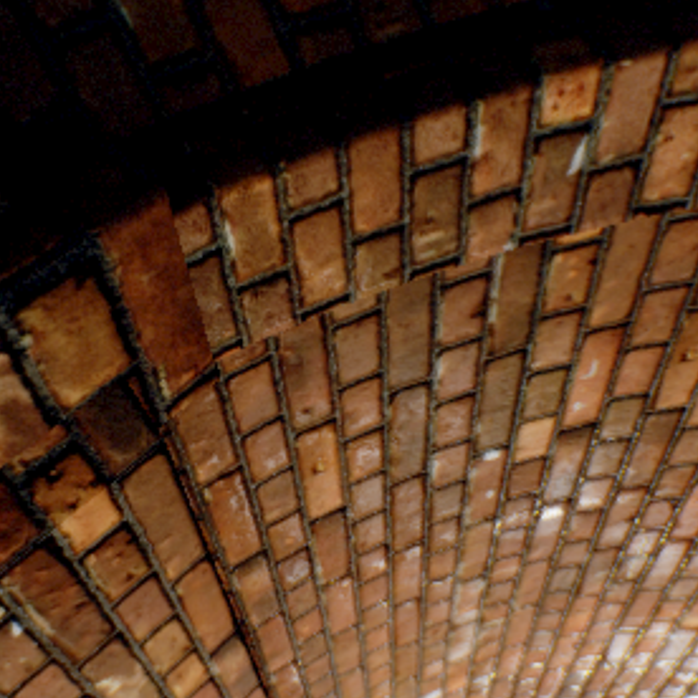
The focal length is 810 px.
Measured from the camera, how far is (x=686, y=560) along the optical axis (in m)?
2.36

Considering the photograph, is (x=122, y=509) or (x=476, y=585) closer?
(x=122, y=509)

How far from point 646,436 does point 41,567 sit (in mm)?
1347

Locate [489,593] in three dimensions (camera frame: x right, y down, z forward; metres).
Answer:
(0.38, 0.69, 2.33)

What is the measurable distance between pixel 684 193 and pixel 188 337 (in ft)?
2.39

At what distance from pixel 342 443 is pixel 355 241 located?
518 mm

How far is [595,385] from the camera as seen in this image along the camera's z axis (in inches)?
65.2

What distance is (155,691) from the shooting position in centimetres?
138

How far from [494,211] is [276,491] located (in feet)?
2.16

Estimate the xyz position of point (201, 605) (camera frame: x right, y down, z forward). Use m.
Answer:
(-0.26, 0.44, 1.34)

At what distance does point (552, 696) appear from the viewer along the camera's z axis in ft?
10.6

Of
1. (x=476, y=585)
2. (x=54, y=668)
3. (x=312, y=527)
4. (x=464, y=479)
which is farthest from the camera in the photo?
(x=476, y=585)

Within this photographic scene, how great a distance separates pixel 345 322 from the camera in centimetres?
125

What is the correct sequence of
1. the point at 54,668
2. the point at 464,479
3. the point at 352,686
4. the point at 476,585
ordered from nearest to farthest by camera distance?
the point at 54,668
the point at 464,479
the point at 476,585
the point at 352,686

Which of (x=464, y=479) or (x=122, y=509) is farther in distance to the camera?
(x=464, y=479)

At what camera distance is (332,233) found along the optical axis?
105 cm

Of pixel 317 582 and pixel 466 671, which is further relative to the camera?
pixel 466 671

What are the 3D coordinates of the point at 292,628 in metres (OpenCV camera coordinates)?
(-0.15, 0.68, 1.94)

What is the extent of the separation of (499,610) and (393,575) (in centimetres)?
59

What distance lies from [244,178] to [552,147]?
42 centimetres

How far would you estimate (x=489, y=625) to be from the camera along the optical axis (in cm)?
252

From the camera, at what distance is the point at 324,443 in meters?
1.46

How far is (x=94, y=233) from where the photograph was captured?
2.72 feet
